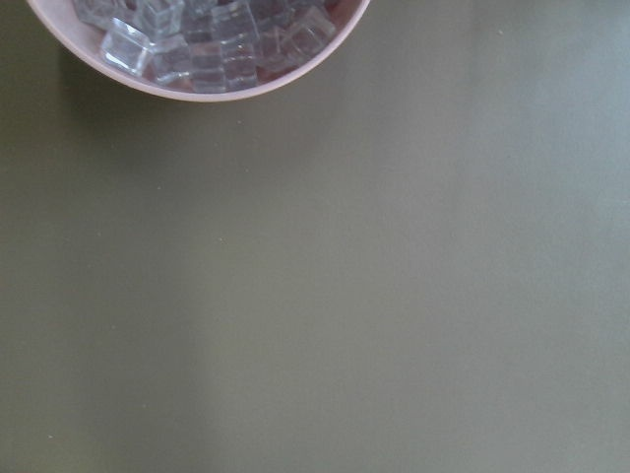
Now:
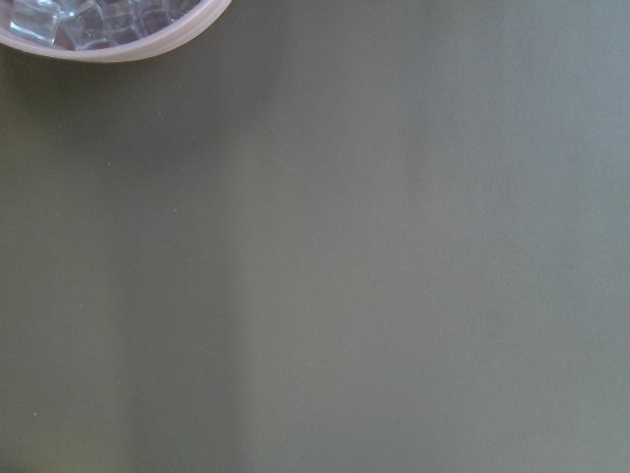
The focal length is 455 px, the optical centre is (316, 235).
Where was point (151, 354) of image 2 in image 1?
[182, 380]
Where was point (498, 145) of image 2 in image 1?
[522, 204]
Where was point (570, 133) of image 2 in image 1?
[581, 199]
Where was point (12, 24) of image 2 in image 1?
[102, 51]
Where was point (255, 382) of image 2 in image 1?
[283, 411]
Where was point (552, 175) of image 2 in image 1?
[564, 235]
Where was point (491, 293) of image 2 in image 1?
[505, 336]
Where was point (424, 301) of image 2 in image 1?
[446, 340]
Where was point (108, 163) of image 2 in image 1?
[159, 188]
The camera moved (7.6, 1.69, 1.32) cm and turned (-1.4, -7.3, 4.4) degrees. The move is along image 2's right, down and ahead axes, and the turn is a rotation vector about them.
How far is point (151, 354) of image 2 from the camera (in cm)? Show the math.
In image 1: (182, 380)
Lens distortion: small
Corrected for the turn = (182, 380) rotated by (1.4, 7.3, -4.4) degrees = (254, 371)
Shift in x = 254 - 151 = 103 px
Pixels from centre = 254 - 316 = -62 px
Depth = (focal length × move right - pixels from centre × move ahead) / shift = (455 × 7.6 - (-62) × 1.32) / 103 = (3458 - (-81.84)) / 103 = 3539.84 / 103 = 34.4 cm
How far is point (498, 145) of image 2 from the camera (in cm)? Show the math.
In image 1: (522, 204)
Lens distortion: small
Corrected for the turn = (522, 204) rotated by (1.4, 7.3, -4.4) degrees = (593, 171)
Shift in x = 593 - 498 = 95 px
Pixels from centre = 593 - 316 = 277 px
Depth = (focal length × move right - pixels from centre × move ahead) / shift = (455 × 7.6 - 277 × 1.32) / 95 = (3458 - 365.64) / 95 = 3092.36 / 95 = 32.6 cm
